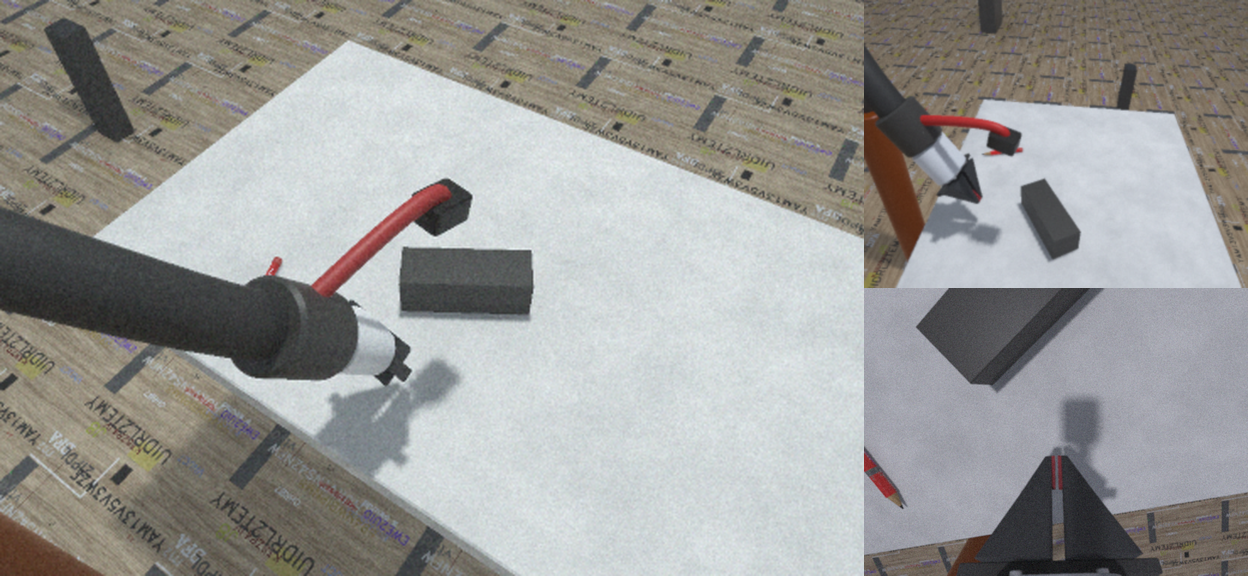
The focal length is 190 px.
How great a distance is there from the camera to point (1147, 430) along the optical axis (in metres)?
0.177

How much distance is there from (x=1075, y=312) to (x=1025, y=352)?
5.2 centimetres

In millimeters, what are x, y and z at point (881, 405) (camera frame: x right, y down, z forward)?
(-160, -24, 173)

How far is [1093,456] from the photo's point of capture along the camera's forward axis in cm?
18.3

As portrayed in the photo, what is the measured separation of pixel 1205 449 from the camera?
0.181 m

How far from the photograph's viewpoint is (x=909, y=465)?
0.186m

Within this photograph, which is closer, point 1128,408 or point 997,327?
point 997,327

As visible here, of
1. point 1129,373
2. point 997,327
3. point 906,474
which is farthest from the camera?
point 906,474

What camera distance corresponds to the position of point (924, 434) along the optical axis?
7.05 inches

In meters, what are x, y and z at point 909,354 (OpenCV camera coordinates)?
(-0.126, -0.067, 0.163)

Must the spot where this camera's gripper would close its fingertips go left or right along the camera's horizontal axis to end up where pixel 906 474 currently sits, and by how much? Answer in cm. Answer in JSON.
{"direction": "left", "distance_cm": 14.9}

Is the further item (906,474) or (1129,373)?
(906,474)

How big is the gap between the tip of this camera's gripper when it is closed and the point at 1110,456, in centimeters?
7.6

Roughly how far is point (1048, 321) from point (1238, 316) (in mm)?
158

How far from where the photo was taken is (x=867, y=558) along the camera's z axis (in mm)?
975

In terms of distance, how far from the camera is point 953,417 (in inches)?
6.90

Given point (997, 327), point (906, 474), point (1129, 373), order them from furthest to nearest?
1. point (906, 474)
2. point (1129, 373)
3. point (997, 327)

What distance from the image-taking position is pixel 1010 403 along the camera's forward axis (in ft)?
0.565

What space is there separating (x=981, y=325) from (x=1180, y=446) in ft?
0.635

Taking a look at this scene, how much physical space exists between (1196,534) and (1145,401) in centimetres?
111.4

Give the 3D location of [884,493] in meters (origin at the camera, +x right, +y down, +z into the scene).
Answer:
(-0.166, 0.059, 0.183)

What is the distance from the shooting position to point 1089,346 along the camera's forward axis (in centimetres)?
16.1

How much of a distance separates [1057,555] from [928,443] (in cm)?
100.6

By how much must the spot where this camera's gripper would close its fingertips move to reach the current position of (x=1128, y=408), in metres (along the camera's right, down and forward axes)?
(0.066, -0.038, 0.045)

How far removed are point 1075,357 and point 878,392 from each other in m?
0.179
